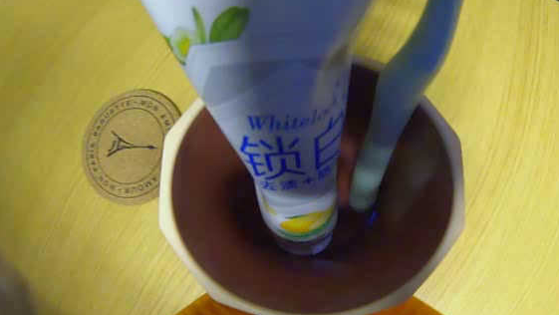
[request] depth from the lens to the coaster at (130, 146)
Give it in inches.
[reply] About 8.7 inches.
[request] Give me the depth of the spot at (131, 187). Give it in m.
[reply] 0.215 metres from the camera.
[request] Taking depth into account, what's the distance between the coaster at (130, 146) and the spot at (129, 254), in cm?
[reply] It comes to 9.1 centimetres.
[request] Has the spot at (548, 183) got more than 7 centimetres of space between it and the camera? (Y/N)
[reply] Y
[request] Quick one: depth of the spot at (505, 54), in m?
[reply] I'd estimate 0.200 metres.
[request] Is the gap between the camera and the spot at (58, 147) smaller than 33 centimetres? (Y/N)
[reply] Y
